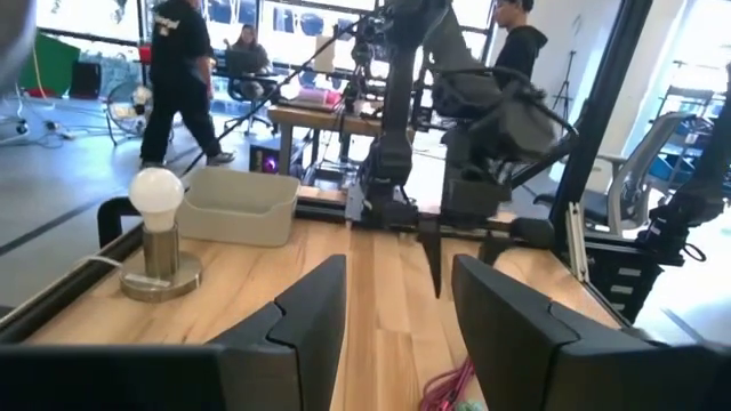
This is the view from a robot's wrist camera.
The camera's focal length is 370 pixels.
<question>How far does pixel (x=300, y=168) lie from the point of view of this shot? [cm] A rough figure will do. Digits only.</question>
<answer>273</answer>
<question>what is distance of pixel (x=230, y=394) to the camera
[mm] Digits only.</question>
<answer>37</answer>
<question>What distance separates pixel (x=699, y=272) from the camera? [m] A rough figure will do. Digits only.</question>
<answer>2.72</answer>
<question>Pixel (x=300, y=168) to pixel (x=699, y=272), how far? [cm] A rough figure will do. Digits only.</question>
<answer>306</answer>
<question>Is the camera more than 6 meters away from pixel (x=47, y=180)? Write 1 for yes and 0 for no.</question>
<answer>0</answer>
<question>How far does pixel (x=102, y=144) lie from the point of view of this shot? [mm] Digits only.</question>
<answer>3647</answer>
